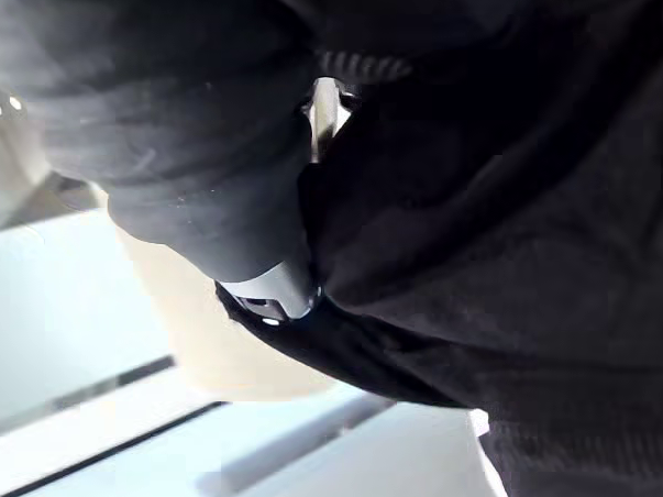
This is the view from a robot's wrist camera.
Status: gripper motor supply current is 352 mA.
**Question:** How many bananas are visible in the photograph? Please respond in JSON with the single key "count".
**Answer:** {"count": 0}

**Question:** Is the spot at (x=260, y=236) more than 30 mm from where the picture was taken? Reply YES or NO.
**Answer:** YES

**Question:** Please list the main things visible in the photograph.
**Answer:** Clothing, a silver-grey part, a beige surface

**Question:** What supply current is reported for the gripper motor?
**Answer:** The reported gripper motor supply current is 352 mA.

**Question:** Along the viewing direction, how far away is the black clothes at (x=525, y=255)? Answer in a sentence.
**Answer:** It's about 83 mm away.

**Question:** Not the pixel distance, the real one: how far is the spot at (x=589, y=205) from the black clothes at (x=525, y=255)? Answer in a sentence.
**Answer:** They're about 18 mm apart.

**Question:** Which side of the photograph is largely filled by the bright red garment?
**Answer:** The garment filling the right side of the photograph is black, not bright red.

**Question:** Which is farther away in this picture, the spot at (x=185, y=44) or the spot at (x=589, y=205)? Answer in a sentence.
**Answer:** The spot at (x=589, y=205) is farther.

